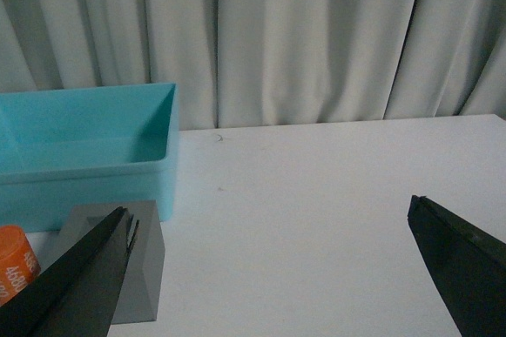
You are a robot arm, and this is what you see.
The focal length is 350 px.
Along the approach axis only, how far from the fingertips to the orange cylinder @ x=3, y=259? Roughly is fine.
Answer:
Looks like 0.14 m.
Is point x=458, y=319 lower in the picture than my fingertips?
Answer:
Yes.
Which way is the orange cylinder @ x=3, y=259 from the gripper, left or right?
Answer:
From what I can see, left.
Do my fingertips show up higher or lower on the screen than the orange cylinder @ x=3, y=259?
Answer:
The fingertips are higher in the photo.
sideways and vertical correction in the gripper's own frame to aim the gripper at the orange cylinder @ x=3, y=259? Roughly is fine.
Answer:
The gripper should go 0.22 m to the left and 0.20 m down.
